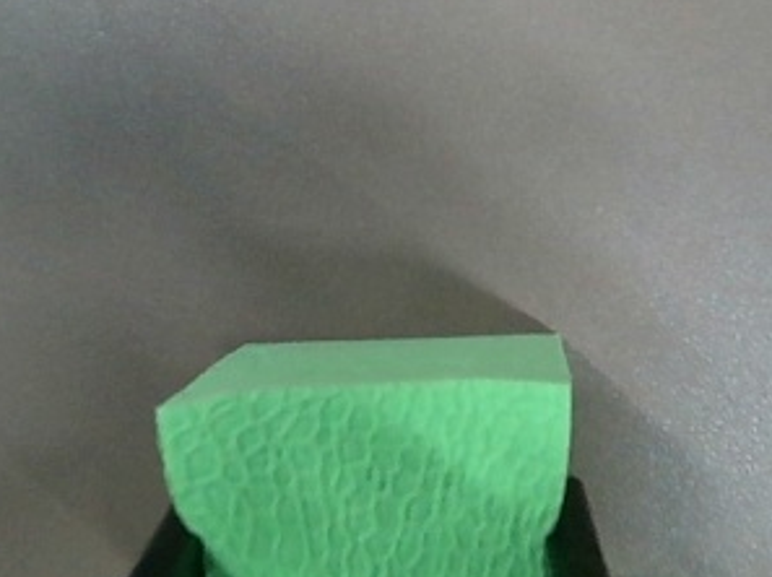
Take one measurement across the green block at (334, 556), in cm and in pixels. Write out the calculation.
Physical size ~ 4.6 cm
Edges: (209, 556), (544, 556)
Size in the image = 544 - 209 = 335 px
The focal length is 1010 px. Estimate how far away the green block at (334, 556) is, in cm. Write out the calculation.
Distance from the camera = focal length * physical size / size in the image = 1010 * 4.6 / 335 = 13.9 cm
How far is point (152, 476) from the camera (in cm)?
19.4
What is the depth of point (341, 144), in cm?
19.7
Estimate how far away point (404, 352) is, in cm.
16.2
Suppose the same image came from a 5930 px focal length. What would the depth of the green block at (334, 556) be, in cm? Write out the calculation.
Distance from the camera = focal length * physical size / size in the image = 5930 * 4.6 / 335 = 81.4 cm
